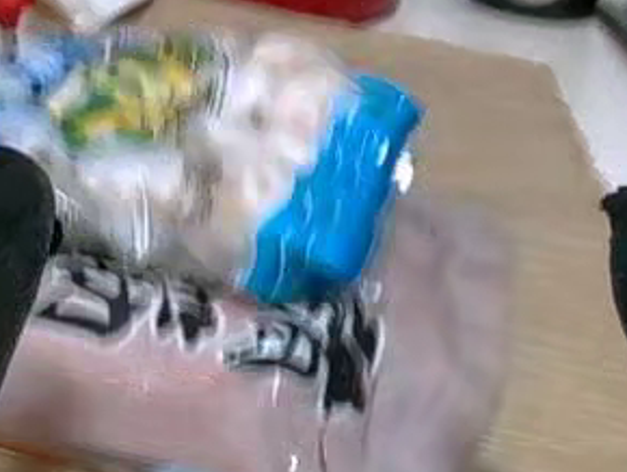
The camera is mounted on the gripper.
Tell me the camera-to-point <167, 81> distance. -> ~7.3 in.
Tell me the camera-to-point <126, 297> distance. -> ~6.0 in.
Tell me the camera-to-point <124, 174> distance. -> ~6.2 in.
